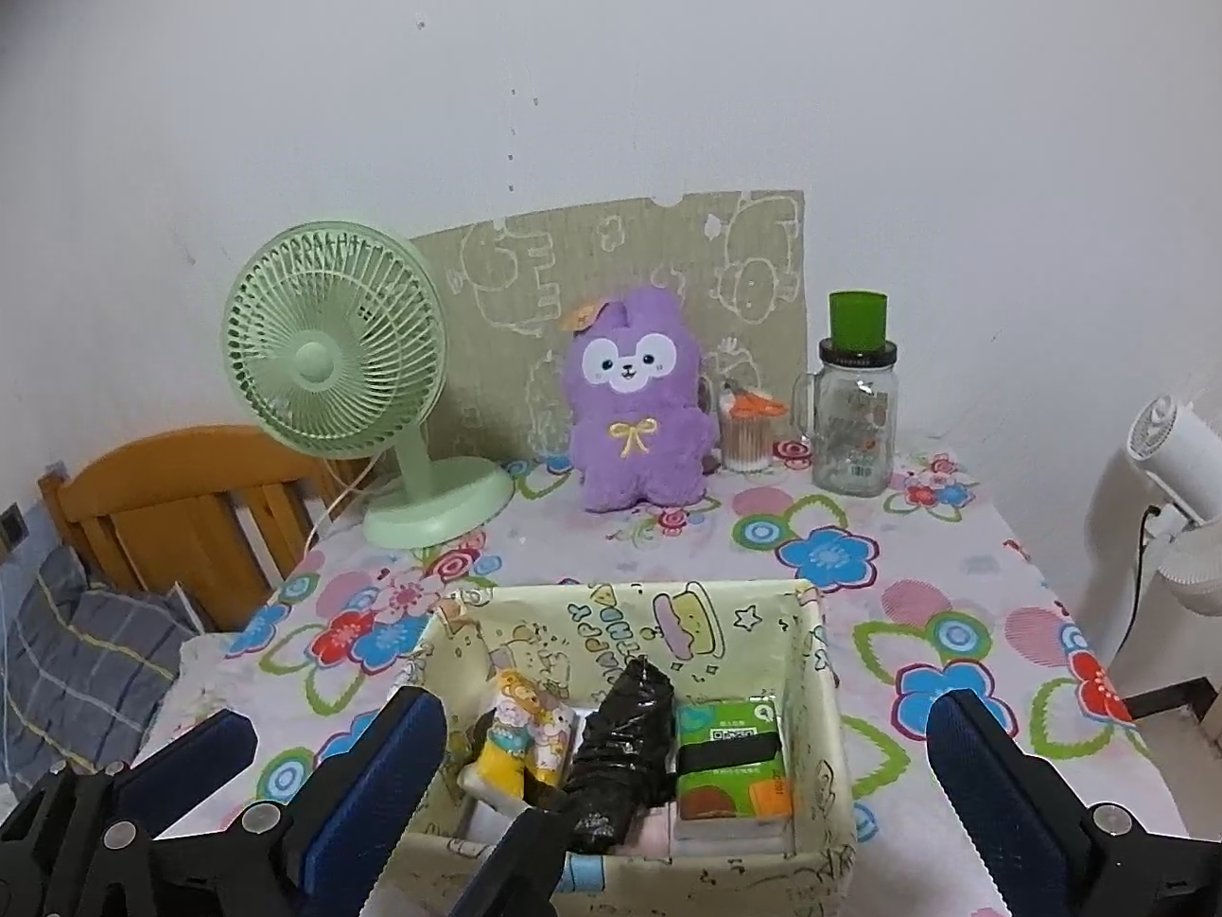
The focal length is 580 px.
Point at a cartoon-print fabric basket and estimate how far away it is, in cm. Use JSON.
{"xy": [724, 641], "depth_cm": 29.2}
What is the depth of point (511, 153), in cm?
49.1
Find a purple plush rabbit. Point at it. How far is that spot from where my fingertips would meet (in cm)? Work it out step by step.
Where the fingertips would meet: at (689, 688), depth ≈ 12.9 cm
Purple plush rabbit: at (639, 440), depth ≈ 51.7 cm
Forward = object depth − fingertip depth = 51.7 − 12.9 = 38.8 cm
Right of the fingertips ≈ -4.1 cm
Down from the fingertips ≈ -11.4 cm
Total distance = √(forward² + right² + down²) = √(38.8² + (-4.1)² + (-11.4)²) = 40.6 cm
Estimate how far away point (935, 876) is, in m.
0.225
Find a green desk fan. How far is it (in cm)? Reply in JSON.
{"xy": [335, 338], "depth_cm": 37.3}
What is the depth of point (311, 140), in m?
0.455
